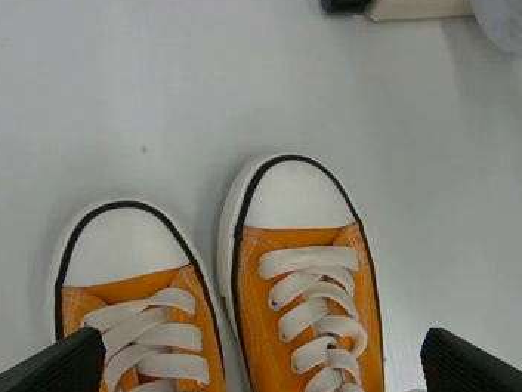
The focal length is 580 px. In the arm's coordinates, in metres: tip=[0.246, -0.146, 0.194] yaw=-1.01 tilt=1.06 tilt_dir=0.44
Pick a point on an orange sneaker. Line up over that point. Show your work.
Orange sneaker: at (262, 363)
Where the gripper would land: (208, 360)
Error right in the image ≈ 0.030 m
Error up in the image ≈ -0.001 m
Image right, in the arm's axes = (cos(yaw), sin(yaw)) = (cos(-1.01), sin(-1.01)) = (0.532, -0.847)
Image up, in the arm's axes = (-sin(yaw), cos(yaw)) = (0.847, 0.532)
Move = error right × image right + error up × image up = 0.030 × (0.532, -0.847) + (-0.001) × (0.847, 0.532) = (0.015, -0.026) m
Goal = tip + move = (0.246, -0.146) + (0.015, -0.026) = (0.261, -0.172) m
Distance to move = √(0.015² + (-0.026)²) = 0.030 m
Lined up already (within 0.02 m)? 0.030 ≥ 0.02, so no
